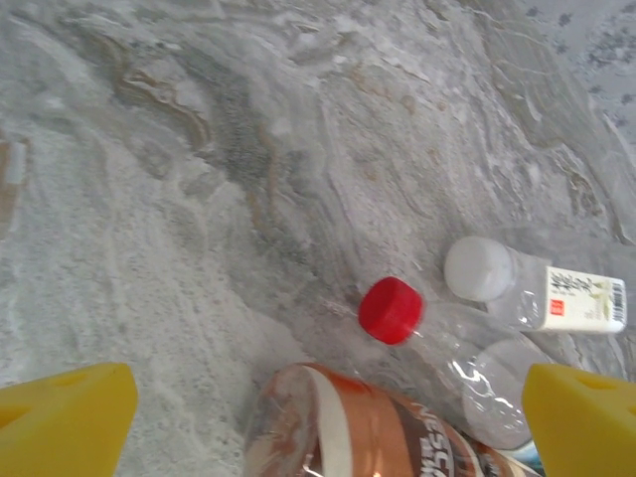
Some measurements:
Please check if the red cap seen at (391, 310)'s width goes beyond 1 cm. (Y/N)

Y

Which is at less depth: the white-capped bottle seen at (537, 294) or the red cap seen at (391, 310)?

The red cap

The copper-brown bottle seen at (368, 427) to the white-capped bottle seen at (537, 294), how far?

Around 14.8 cm

